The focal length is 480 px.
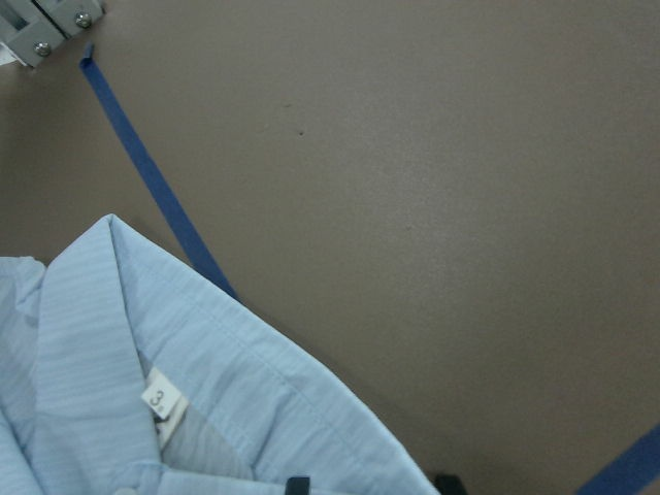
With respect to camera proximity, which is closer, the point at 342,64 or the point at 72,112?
the point at 342,64

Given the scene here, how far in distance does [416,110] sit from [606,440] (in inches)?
5.98

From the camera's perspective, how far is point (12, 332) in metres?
0.229

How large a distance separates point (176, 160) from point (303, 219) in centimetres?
8.7

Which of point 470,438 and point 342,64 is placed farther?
point 342,64

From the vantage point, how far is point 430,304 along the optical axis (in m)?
0.182

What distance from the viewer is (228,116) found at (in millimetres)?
257

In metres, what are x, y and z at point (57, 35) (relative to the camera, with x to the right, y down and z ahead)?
(-0.181, -0.139, 0.314)

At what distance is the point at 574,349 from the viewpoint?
0.160 m

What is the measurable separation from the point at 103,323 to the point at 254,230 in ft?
0.252

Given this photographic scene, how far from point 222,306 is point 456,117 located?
0.133m

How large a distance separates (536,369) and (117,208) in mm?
212

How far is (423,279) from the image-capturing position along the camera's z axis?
0.613ft

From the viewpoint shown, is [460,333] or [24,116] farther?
[24,116]

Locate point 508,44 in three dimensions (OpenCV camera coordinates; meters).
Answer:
(0.083, -0.095, 0.224)

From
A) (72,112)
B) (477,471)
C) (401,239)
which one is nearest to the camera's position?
(477,471)

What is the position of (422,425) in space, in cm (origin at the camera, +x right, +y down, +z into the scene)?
(3.1, 6.2, 16.4)

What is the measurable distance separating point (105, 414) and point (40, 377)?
0.040 metres

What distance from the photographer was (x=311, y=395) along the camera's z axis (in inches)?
6.77

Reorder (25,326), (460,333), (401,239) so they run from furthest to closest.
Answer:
(25,326) → (401,239) → (460,333)

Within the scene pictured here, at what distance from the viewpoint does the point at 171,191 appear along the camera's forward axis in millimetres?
246

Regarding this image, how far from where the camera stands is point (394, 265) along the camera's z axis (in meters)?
0.193

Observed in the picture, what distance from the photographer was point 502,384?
0.162 metres
